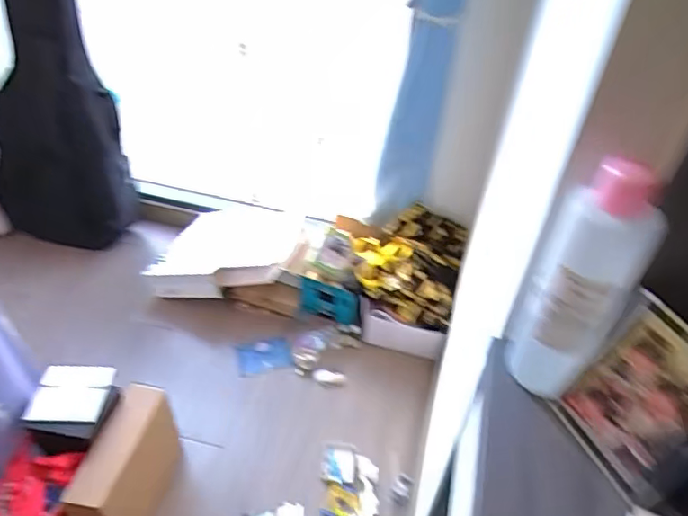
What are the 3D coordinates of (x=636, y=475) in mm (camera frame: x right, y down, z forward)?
(280, 209, 484)

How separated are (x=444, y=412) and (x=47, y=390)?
941mm

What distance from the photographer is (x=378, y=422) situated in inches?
53.83

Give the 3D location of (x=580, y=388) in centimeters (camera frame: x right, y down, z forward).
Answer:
(24.5, 13.6, 52.9)

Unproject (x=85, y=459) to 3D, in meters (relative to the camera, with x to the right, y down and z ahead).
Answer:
(-0.487, 0.384, 1.050)

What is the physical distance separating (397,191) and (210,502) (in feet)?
3.504

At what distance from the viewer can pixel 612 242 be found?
438 mm

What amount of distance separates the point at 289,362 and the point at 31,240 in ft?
2.949

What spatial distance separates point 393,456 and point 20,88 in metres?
1.384

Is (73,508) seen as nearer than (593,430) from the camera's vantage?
No

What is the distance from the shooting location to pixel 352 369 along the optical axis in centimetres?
147.2

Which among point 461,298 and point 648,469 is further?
point 461,298

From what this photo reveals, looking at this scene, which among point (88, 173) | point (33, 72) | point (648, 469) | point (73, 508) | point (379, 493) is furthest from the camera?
point (88, 173)

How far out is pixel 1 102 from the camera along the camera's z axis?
61.04 inches

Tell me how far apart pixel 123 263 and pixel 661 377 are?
152.6 centimetres

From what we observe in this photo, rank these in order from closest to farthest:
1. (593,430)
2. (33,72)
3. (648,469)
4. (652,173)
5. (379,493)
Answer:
(652,173) < (648,469) < (593,430) < (379,493) < (33,72)

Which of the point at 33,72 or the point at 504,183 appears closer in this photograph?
the point at 504,183

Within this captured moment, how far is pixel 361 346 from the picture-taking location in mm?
1522

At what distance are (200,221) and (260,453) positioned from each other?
2.625 feet

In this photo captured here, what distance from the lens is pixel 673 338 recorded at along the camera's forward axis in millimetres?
453

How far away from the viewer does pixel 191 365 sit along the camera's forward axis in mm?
1527

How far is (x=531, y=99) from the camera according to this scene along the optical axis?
3.709 feet

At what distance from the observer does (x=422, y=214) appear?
1.513 m
